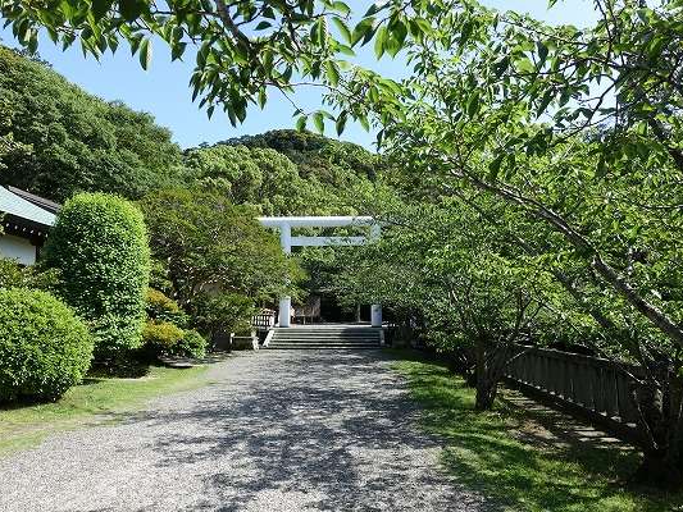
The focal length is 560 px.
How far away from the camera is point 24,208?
12419 mm

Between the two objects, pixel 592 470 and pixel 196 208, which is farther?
pixel 196 208

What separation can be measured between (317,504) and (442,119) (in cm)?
306

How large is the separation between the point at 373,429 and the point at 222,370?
7.57 metres

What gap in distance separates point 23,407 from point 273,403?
3559 mm

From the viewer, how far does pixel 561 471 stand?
559 cm

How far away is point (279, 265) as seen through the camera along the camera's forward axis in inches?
675

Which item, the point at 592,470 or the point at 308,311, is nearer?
the point at 592,470

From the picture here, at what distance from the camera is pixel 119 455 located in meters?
5.63

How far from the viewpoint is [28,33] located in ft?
7.66

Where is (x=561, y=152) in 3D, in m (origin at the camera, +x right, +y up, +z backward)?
(1.77, 0.83, -4.49)

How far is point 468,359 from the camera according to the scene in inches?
491

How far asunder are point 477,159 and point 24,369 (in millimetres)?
6459

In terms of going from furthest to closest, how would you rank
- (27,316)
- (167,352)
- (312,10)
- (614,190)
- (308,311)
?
(308,311)
(167,352)
(27,316)
(614,190)
(312,10)

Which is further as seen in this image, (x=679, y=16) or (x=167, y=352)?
(x=167, y=352)

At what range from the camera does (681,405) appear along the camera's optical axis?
5.40m

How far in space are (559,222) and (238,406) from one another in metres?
6.58

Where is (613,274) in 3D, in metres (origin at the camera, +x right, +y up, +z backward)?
(1.56, -0.11, -3.22)

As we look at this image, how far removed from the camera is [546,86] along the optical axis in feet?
8.18

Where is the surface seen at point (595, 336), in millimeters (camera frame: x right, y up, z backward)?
(2877, -908, -6355)

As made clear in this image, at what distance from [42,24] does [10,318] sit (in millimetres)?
6397

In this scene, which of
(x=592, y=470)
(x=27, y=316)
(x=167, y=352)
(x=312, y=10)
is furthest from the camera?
(x=167, y=352)

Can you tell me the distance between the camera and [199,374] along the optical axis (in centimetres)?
1295
